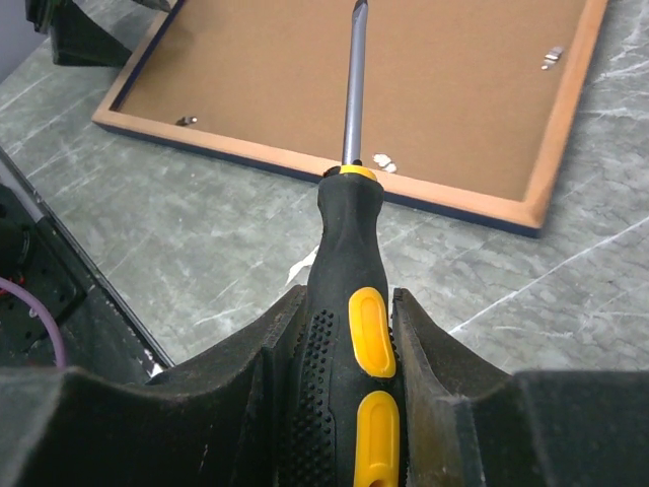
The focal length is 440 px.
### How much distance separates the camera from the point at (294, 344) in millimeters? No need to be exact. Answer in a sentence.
I'd estimate 112 mm.

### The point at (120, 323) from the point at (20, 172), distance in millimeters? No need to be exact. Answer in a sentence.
My estimate is 251 mm.

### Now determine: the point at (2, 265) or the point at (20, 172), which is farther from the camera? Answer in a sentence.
It would be the point at (20, 172).

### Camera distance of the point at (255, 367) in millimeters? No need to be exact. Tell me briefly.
About 82 mm from the camera.

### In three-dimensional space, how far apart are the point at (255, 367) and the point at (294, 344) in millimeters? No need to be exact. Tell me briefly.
Approximately 30 mm.

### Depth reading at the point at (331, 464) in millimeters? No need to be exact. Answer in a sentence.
It's about 91 mm away.

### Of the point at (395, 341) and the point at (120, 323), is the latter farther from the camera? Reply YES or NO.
YES

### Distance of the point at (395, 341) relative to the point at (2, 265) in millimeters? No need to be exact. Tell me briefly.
About 425 mm apart.

